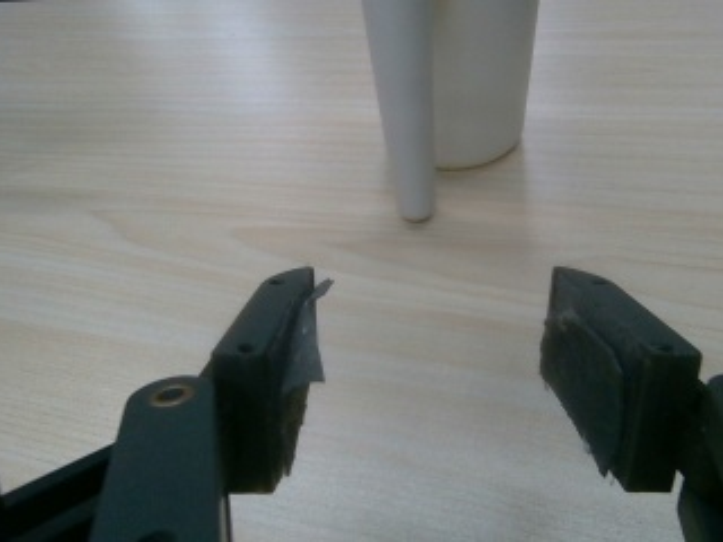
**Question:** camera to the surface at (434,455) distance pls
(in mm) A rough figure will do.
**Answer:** roughly 146mm

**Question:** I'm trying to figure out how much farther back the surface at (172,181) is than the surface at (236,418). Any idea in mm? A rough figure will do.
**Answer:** roughly 196mm

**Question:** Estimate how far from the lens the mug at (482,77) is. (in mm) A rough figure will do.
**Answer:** roughly 203mm

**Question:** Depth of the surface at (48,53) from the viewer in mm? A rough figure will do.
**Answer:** roughly 434mm

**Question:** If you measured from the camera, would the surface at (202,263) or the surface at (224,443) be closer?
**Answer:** the surface at (224,443)

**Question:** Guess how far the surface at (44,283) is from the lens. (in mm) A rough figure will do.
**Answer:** roughly 226mm

